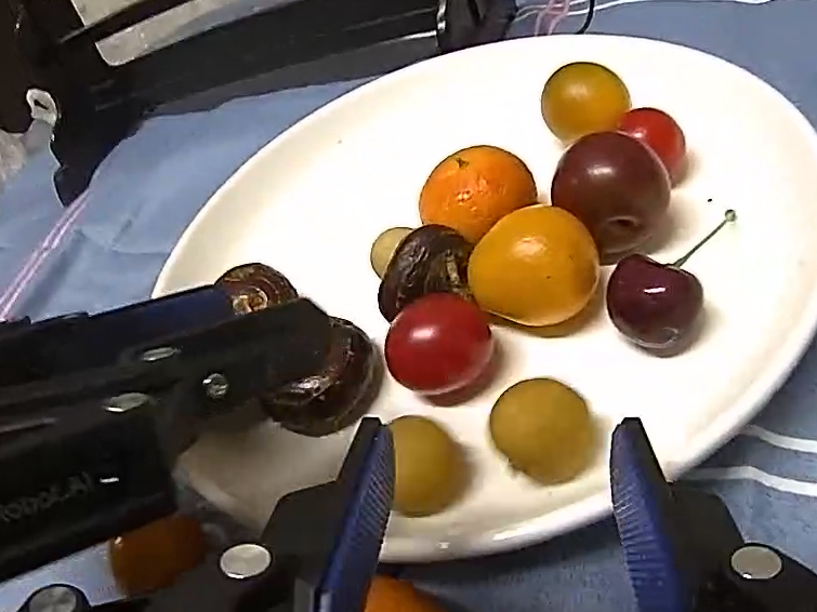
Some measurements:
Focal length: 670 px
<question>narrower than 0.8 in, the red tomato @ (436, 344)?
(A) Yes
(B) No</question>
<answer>B</answer>
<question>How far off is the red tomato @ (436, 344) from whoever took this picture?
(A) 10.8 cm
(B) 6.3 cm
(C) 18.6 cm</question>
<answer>C</answer>
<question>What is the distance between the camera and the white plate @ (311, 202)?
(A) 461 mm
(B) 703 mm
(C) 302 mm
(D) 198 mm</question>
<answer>C</answer>
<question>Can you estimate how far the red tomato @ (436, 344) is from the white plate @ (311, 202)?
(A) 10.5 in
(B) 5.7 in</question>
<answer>B</answer>
